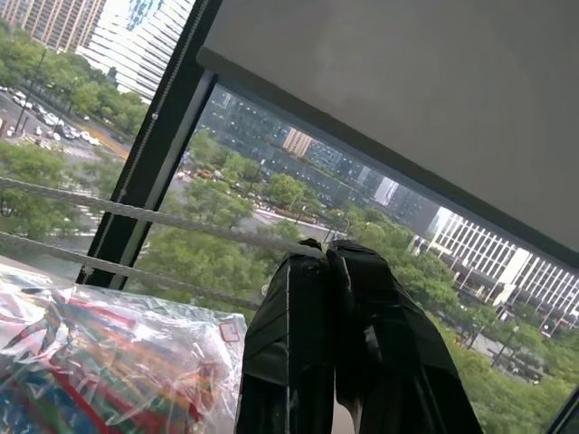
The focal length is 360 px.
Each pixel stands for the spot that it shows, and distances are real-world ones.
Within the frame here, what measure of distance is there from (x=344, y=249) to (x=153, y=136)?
0.607 m

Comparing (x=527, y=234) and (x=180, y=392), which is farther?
(x=527, y=234)

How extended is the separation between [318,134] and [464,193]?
283 millimetres

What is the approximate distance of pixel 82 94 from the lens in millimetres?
711

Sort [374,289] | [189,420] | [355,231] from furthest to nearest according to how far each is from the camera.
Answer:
[355,231] → [189,420] → [374,289]

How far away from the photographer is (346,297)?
0.070 meters

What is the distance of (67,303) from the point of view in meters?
0.354

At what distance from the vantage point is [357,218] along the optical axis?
731 mm

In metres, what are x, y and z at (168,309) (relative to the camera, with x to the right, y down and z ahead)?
(-0.140, 0.113, 0.429)

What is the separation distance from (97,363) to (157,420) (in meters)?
0.074

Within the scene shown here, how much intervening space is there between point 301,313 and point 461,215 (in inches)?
29.36

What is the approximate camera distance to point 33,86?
2.343ft

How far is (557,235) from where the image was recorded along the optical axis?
2.212ft

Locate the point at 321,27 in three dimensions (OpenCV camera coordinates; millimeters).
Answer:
(58, -299, 560)

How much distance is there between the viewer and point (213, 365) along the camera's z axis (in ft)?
1.265

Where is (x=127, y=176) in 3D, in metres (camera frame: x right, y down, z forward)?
(-0.285, -0.071, 0.640)

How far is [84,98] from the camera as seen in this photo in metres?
0.712

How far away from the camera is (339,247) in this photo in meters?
0.087

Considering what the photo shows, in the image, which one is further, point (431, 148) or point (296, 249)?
point (431, 148)

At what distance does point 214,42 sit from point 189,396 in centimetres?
49.5

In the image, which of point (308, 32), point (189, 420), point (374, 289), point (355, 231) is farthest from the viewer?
point (355, 231)

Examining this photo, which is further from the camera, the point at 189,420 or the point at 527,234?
the point at 527,234

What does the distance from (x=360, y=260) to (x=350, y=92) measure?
0.558 metres
